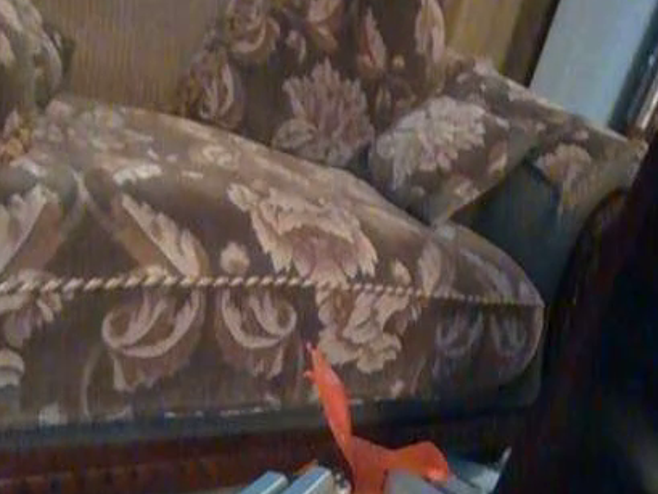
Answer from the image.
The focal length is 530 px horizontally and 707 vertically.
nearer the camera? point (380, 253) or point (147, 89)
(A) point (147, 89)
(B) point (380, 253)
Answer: (B)
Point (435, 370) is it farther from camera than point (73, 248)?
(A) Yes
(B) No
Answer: (A)
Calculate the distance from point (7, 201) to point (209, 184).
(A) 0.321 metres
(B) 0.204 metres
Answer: (A)
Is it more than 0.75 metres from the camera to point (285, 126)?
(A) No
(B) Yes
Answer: (B)
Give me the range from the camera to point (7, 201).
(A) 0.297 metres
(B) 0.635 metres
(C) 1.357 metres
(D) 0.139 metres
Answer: (B)
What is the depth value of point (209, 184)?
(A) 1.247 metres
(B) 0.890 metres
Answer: (B)
